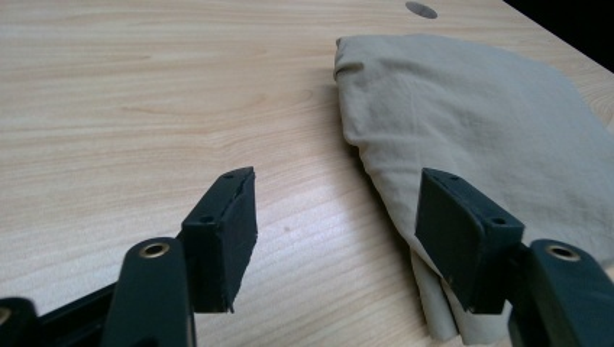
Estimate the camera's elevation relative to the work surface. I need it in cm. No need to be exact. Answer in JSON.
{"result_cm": 16}
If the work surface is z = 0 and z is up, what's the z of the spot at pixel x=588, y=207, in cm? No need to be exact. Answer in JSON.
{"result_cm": 3}
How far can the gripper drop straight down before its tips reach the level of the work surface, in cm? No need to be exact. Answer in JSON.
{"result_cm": 7}
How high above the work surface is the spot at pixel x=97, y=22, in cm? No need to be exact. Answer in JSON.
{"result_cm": 0}
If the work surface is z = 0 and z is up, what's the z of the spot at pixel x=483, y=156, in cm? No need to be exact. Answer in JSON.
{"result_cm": 4}
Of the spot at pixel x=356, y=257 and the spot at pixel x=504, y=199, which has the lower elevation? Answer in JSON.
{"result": "spot at pixel x=356, y=257"}
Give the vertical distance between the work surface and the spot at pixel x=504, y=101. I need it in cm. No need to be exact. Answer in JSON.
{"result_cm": 6}
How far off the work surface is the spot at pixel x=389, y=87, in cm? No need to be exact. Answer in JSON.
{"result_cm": 5}
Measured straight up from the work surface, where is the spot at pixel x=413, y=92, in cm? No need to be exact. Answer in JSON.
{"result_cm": 5}
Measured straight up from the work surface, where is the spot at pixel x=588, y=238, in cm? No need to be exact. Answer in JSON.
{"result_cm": 2}
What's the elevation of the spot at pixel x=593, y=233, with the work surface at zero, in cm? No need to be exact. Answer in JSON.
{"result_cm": 2}
